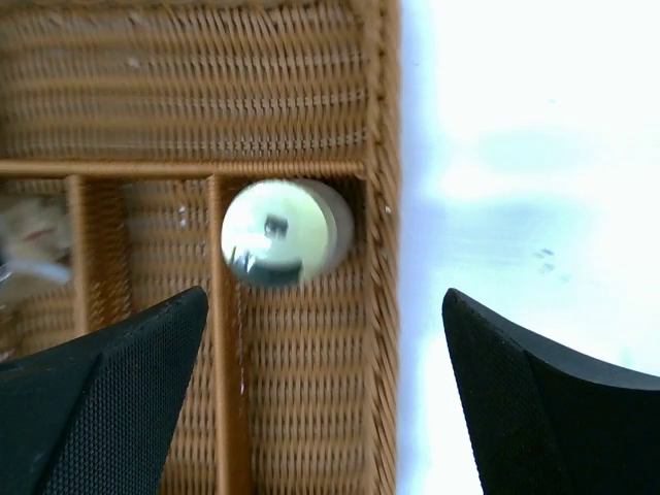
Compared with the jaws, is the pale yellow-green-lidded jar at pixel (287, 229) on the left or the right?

Left.

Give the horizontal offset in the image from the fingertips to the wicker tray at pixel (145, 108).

Left 0.128 m.

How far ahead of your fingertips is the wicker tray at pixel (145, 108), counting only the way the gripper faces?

Roughly 0.167 m.

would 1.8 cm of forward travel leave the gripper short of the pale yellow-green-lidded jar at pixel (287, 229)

Yes.

